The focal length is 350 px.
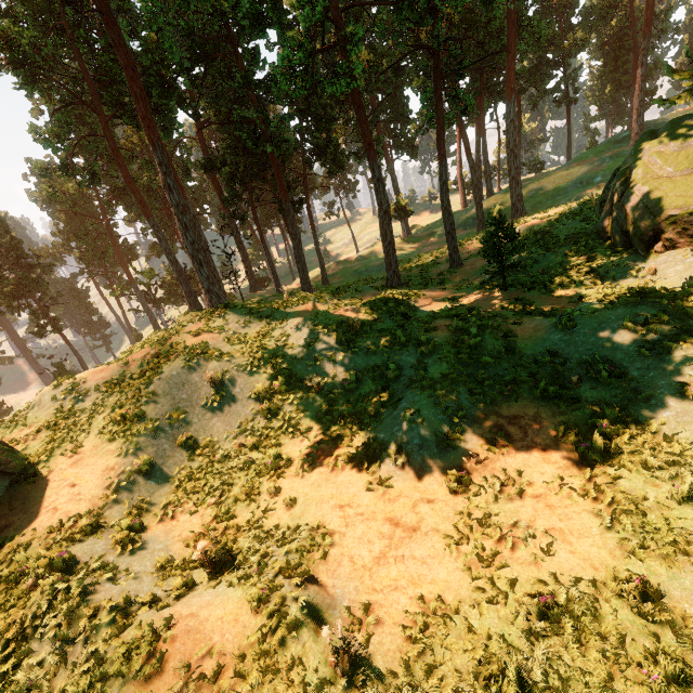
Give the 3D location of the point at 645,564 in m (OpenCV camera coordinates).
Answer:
(4.49, 3.27, 5.20)

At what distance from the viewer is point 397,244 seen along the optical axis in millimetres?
46375

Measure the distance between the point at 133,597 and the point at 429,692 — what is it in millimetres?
5632

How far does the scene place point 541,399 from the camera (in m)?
9.14

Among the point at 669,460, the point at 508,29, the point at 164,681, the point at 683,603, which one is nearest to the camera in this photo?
the point at 683,603

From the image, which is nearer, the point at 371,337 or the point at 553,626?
the point at 553,626

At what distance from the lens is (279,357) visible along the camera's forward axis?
577 inches

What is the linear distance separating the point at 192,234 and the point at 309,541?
15215 millimetres

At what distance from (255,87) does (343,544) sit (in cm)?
2417

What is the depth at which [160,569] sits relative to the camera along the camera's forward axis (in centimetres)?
791

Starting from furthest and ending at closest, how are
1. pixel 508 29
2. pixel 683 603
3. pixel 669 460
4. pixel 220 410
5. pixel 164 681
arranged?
pixel 508 29, pixel 220 410, pixel 669 460, pixel 164 681, pixel 683 603

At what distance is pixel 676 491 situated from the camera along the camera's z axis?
5852 millimetres

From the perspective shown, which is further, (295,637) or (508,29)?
(508,29)

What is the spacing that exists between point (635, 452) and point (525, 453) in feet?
6.47

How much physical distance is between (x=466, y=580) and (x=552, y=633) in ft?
4.71

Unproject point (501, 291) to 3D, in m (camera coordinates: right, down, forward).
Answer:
(6.92, -2.43, 15.42)

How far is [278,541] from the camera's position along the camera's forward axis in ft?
25.7

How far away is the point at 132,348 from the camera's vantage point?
19.4 metres

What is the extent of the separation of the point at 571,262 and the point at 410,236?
34760mm

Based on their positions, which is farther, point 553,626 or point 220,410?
point 220,410

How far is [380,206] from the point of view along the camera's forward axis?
2012cm

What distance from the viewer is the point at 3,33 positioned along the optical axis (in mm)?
19375

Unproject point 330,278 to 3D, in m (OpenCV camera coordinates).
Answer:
(-1.92, -8.27, 42.34)
